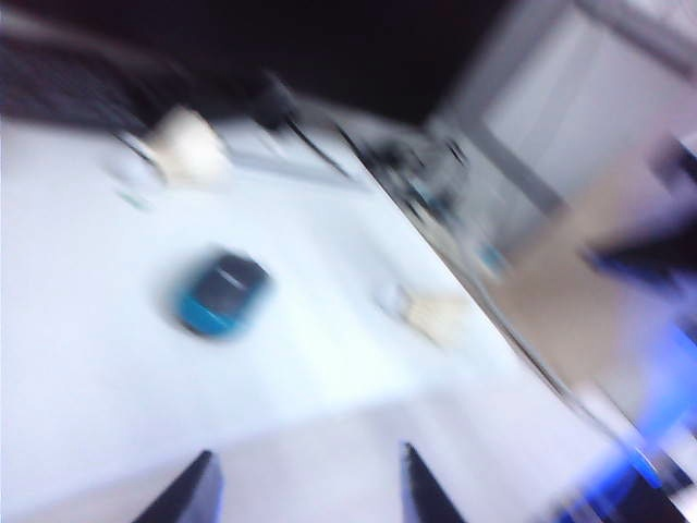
Prompt: Along the gripper's axis, how far is the mouse ahead of the jaws?
A) 48 millimeters
B) 104 millimeters
C) 228 millimeters
Response: C) 228 millimeters

Prompt: lateral delta fingertips to the mouse
A) left by 88 millimeters
B) right by 88 millimeters
Response: A) left by 88 millimeters

